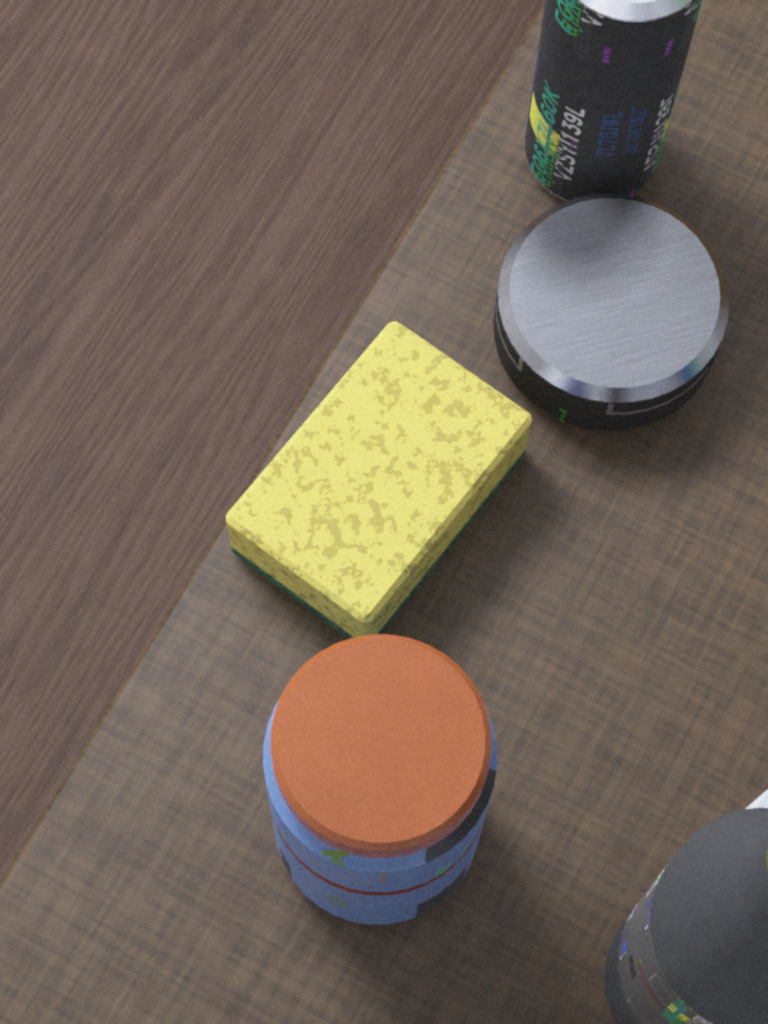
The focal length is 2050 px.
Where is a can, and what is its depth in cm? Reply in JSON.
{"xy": [609, 312], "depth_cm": 74.4}
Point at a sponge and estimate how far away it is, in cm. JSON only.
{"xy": [378, 483], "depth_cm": 72.0}
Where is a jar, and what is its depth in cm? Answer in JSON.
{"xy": [379, 777], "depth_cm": 59.3}
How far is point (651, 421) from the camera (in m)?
0.760
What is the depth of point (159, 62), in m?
1.564
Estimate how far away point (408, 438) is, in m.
0.726
